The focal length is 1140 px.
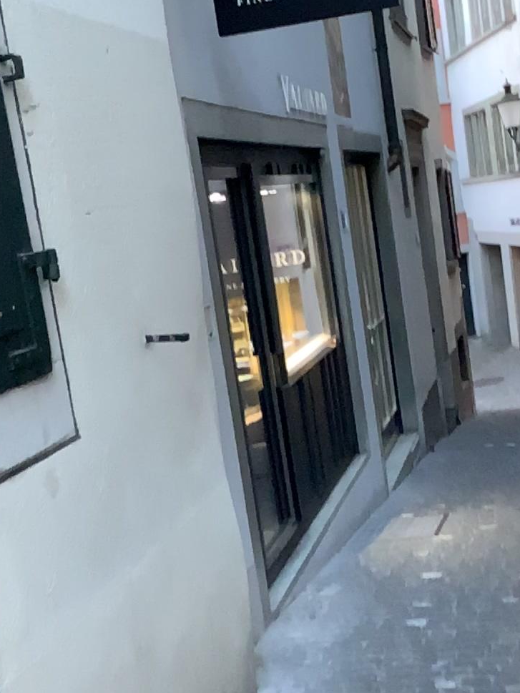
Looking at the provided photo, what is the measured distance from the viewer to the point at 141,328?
10.1 ft

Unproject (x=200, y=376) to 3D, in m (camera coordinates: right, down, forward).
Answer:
(-0.18, 0.09, 3.50)

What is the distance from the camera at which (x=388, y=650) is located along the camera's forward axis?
432 centimetres

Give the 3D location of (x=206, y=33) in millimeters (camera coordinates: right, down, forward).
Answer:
(-222, -1316, 4878)

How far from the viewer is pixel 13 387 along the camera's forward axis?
2.36 metres

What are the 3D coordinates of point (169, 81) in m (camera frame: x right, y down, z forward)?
(-0.27, -0.79, 3.48)

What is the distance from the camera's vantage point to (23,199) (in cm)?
249

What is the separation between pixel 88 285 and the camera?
279 centimetres

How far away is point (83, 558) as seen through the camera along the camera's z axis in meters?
2.62

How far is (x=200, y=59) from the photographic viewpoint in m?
4.92

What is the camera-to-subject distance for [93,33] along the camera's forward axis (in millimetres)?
3019

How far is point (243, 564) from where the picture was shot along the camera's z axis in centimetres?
392
